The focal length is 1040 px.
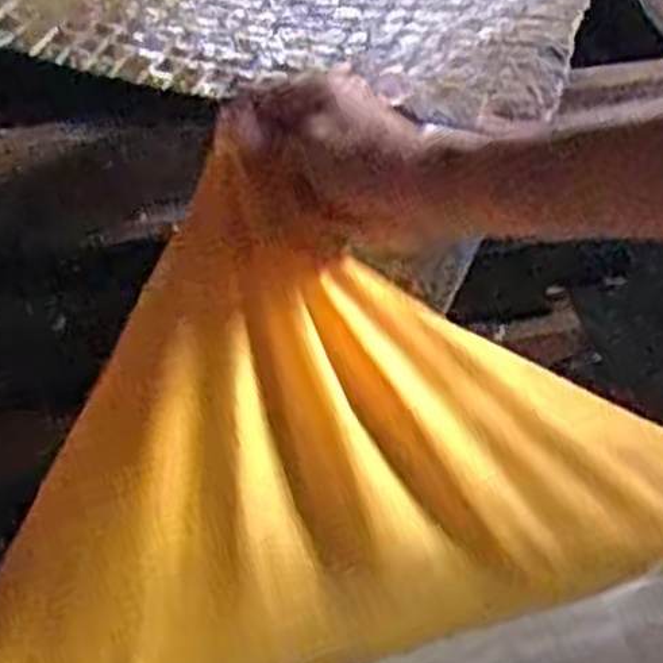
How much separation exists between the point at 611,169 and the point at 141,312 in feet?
0.80

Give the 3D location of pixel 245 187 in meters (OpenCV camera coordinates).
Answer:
(-0.043, -0.072, 0.512)

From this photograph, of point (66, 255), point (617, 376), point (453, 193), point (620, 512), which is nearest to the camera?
point (453, 193)

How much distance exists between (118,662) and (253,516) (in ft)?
0.31

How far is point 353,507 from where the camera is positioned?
1.789 ft

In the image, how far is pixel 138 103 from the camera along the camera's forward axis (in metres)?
0.61

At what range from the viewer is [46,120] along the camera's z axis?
0.60m

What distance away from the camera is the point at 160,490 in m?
0.53

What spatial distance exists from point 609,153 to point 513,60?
131mm

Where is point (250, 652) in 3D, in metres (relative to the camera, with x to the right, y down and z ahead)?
(-0.041, 0.160, 0.538)

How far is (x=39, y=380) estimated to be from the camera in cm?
73.3

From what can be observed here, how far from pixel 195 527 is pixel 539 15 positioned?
1.182 ft

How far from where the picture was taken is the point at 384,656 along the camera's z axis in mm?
585

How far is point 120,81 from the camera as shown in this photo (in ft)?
2.01

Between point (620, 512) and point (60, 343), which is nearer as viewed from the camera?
point (620, 512)

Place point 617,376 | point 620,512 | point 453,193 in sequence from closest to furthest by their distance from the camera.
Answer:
point 453,193, point 620,512, point 617,376

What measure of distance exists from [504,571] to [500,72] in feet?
0.90

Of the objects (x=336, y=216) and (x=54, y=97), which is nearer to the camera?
(x=336, y=216)

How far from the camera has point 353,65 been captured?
60.3cm

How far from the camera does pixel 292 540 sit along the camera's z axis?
53.7 cm

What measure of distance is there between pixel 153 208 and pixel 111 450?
0.17 metres

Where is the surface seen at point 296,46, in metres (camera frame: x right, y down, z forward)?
(-0.022, -0.176, 0.633)

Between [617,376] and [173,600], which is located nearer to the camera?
[173,600]
